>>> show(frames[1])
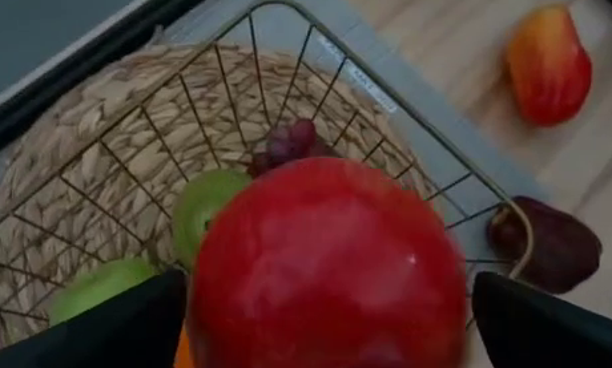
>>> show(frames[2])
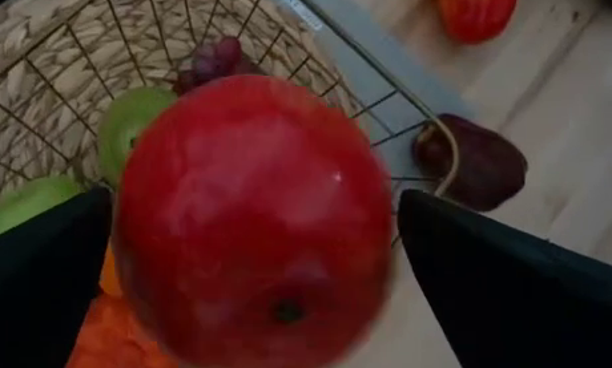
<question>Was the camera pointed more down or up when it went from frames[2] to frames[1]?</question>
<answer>Up.</answer>
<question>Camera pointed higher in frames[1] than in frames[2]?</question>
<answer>Yes.</answer>
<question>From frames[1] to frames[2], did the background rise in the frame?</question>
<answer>Yes.</answer>
